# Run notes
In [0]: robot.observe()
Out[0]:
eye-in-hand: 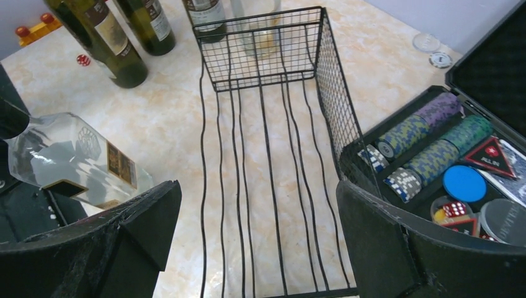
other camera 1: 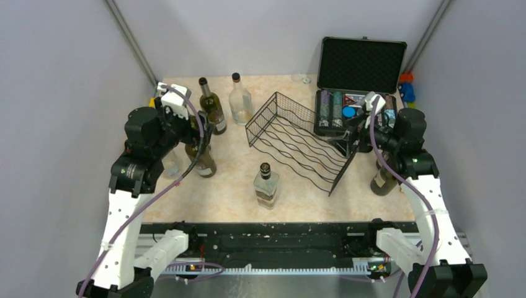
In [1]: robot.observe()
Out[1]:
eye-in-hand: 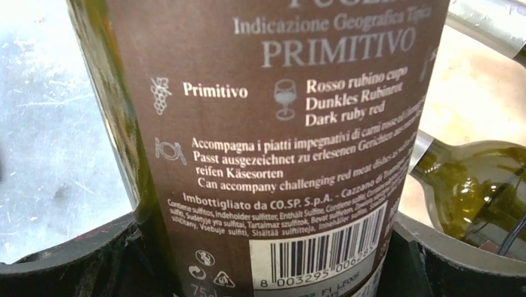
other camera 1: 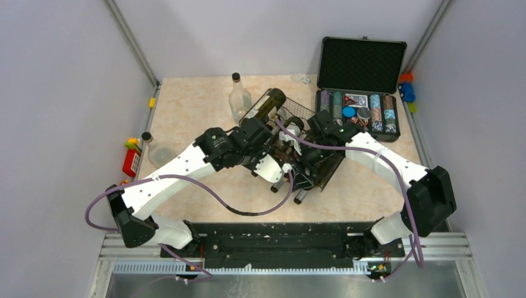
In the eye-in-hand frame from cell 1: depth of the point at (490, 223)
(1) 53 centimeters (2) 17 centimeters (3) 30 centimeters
(2) 17 centimeters
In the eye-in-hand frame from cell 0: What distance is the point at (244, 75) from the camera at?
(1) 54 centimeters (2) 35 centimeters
(1) 54 centimeters
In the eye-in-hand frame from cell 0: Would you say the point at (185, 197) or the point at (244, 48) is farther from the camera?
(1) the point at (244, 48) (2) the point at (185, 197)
(1) the point at (244, 48)
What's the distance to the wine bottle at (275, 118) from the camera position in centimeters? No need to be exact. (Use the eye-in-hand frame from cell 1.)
5 centimeters
